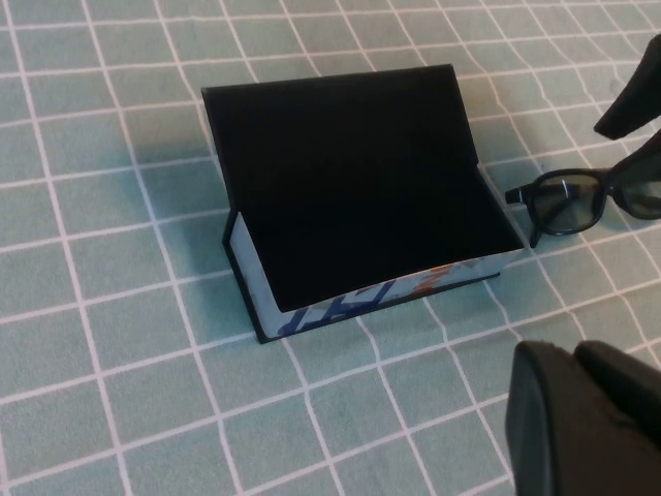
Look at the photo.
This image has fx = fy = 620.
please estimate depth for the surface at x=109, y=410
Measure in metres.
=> About 0.302 metres
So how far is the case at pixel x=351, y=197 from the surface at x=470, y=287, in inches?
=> About 4.1 inches
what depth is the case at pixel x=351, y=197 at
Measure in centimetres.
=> About 35.2 centimetres
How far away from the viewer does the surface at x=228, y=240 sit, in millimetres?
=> About 356 millimetres
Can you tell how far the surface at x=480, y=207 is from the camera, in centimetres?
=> About 37.6 centimetres
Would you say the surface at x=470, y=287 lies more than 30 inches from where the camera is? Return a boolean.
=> False
